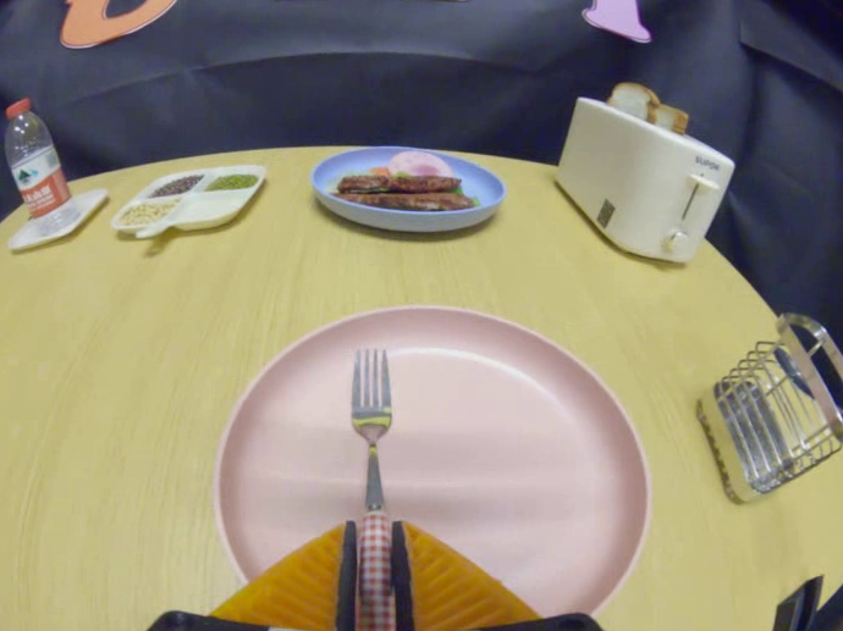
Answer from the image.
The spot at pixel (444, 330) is 0.016 metres above the table.
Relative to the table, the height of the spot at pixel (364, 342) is 0.015 metres.
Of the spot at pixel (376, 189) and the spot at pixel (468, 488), the spot at pixel (376, 189) is higher.
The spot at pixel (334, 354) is 0.017 metres above the table.
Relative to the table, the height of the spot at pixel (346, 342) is 0.019 metres.
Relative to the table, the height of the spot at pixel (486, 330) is 0.020 metres.
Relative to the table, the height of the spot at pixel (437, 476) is 0.000 metres.
